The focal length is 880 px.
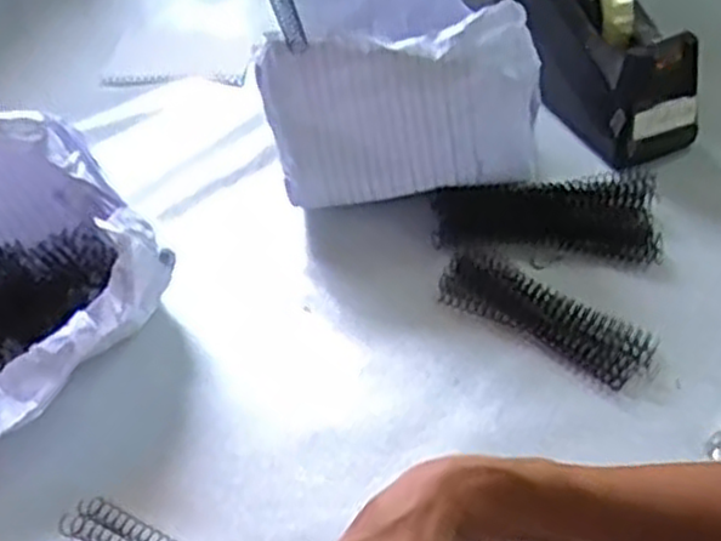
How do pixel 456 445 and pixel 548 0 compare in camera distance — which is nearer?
pixel 456 445

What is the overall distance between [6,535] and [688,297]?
1.405 ft

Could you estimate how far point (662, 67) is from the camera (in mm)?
635

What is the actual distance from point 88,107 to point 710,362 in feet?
1.944

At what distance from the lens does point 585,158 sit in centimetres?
69.4

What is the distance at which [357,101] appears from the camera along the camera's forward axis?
605 millimetres

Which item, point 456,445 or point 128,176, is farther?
point 128,176

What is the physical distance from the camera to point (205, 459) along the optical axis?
20.57 inches

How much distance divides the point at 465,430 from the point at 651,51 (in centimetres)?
30.9

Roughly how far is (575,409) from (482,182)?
194 millimetres

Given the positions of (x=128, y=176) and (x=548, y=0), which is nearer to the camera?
(x=548, y=0)

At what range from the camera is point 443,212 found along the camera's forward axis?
649mm

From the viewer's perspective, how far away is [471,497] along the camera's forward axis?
0.346 m

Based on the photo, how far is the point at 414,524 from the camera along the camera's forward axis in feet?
1.088

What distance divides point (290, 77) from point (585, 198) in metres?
0.220

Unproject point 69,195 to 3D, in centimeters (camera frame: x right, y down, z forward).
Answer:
(-17.5, -4.2, 58.8)

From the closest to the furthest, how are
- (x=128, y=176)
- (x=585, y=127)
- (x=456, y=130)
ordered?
1. (x=456, y=130)
2. (x=585, y=127)
3. (x=128, y=176)

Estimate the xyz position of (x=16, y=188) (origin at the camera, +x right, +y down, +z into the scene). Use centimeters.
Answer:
(-22.6, -5.1, 64.8)

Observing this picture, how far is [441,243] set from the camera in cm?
63.7

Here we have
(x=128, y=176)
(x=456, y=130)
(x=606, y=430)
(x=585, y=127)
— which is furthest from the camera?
(x=128, y=176)

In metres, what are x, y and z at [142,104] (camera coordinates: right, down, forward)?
(-0.183, -0.139, 0.829)

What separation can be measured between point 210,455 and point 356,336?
0.410 feet

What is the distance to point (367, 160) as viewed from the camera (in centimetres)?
63.0
